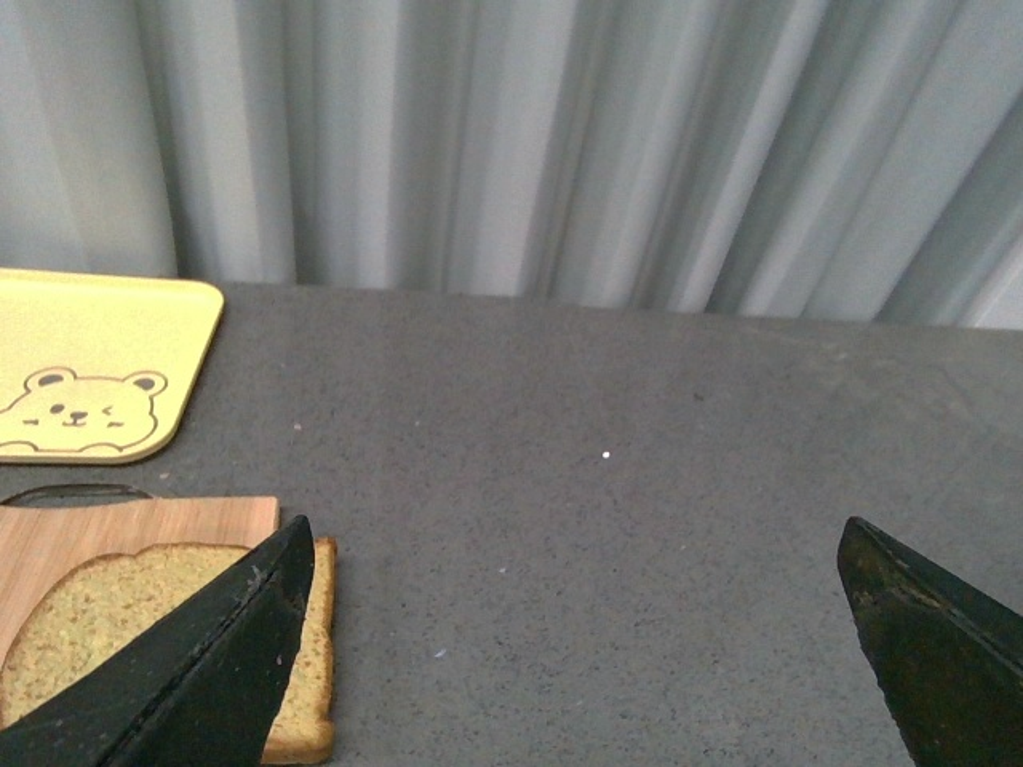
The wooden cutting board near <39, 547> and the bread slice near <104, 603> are 7 cm apart.
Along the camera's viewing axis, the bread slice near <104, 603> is 32 cm out.
